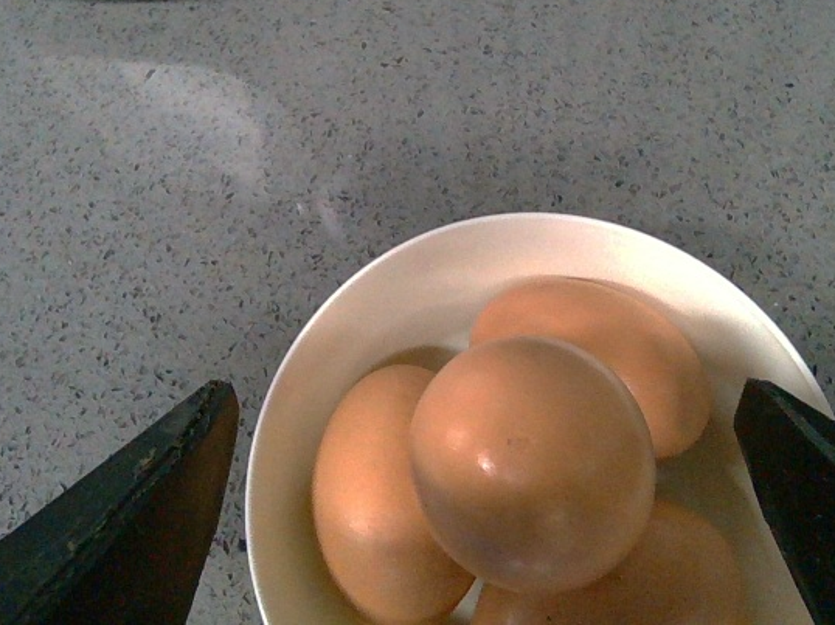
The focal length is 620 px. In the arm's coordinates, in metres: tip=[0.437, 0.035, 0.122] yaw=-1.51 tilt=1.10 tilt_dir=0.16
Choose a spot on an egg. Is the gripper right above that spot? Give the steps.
Egg: pixel (534, 469)
Where the gripper would land: (472, 398)
Gap right in the picture: about 0.009 m
Gap up in the picture: about -0.013 m
Picture right, in the arm's axes = (cos(yaw), sin(yaw)) = (cos(-1.51), sin(-1.51)) = (0.061, -0.998)
Picture up, in the arm's axes = (-sin(yaw), cos(yaw)) = (0.998, 0.061)
Move = gap right * picture right + gap up * picture up = 0.009 * (0.061, -0.998) + (-0.013) * (0.998, 0.061) = (-0.012, -0.010) m
Target = tip + move = (0.437, 0.035) + (-0.012, -0.010) = (0.425, 0.025) m
Length of the move = sqrt((-0.012)^2 + (-0.010)^2) = 0.016 m
Lined up (within 0.02 m)? 0.016 < 0.02, so yes
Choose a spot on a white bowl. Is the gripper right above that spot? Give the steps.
White bowl: pixel (410, 307)
Where the gripper would land: (472, 398)
Gap right in the picture: about -0.019 m
Gap up in the picture: about 0.038 m
Picture right, in the arm's axes = (cos(yaw), sin(yaw)) = (cos(-1.51), sin(-1.51)) = (0.061, -0.998)
Picture up, in the arm's axes = (-sin(yaw), cos(yaw)) = (0.998, 0.061)
Move = gap right * picture right + gap up * picture up = -0.019 * (0.061, -0.998) + 0.038 * (0.998, 0.061) = (0.037, 0.021) m
Target = tip + move = (0.437, 0.035) + (0.037, 0.021) = (0.474, 0.056) m
Length of the move = sqrt(0.037^2 + 0.021^2) = 0.043 m
Lined up (within 0.02 m)? 0.043 >= 0.02, so no
